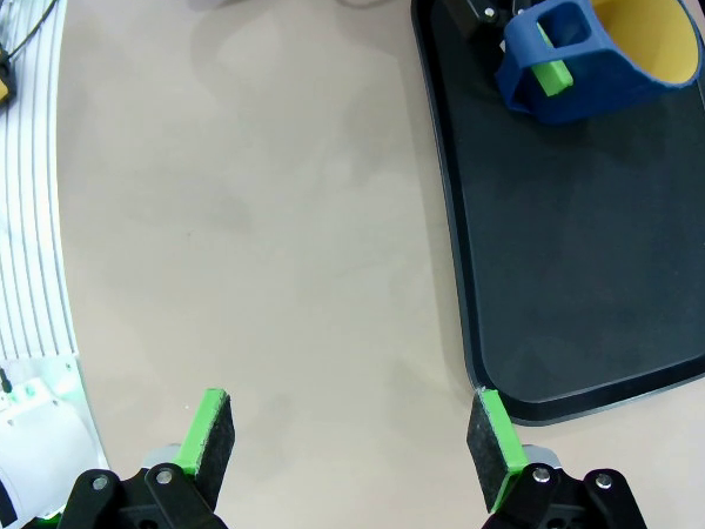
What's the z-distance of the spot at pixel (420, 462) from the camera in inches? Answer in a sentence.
Seen from the camera, the spot at pixel (420, 462) lies at a depth of 11.3 inches.
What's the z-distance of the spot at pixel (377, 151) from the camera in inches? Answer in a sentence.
Seen from the camera, the spot at pixel (377, 151) lies at a depth of 10.9 inches.
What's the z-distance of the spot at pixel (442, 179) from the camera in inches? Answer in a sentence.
Seen from the camera, the spot at pixel (442, 179) lies at a depth of 10.5 inches.
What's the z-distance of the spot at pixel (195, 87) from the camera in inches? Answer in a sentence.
Seen from the camera, the spot at pixel (195, 87) lies at a depth of 11.0 inches.
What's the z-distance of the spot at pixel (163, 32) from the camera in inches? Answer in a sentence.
Seen from the camera, the spot at pixel (163, 32) lies at a depth of 10.9 inches.
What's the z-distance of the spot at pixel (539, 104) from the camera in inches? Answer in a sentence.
Seen from the camera, the spot at pixel (539, 104) lies at a depth of 9.4 inches.
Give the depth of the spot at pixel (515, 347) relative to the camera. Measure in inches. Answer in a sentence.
The spot at pixel (515, 347) has a depth from the camera of 10.9 inches.
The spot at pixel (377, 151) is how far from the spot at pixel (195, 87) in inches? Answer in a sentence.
The segment joining the spot at pixel (195, 87) and the spot at pixel (377, 151) has a length of 5.6 inches.
